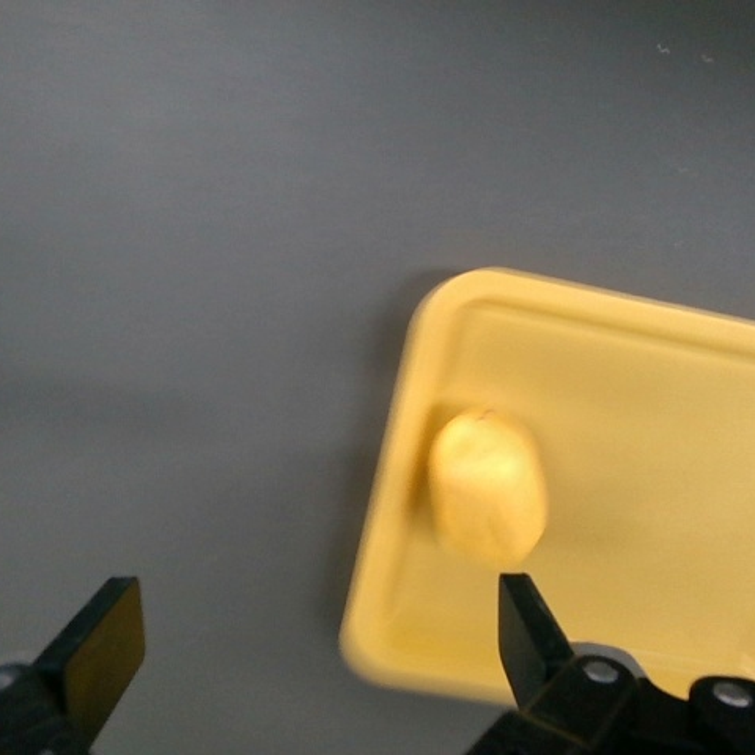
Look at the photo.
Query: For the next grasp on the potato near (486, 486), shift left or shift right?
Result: Right, that's it.
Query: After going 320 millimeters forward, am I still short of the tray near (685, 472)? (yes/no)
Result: No
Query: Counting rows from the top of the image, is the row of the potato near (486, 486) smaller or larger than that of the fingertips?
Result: The row number is smaller for the potato near (486, 486).
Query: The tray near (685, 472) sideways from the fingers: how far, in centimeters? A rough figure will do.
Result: Best guess: 21 centimeters to the right.
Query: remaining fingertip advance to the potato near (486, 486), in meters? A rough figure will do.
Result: About 0.17 meters along the axis.
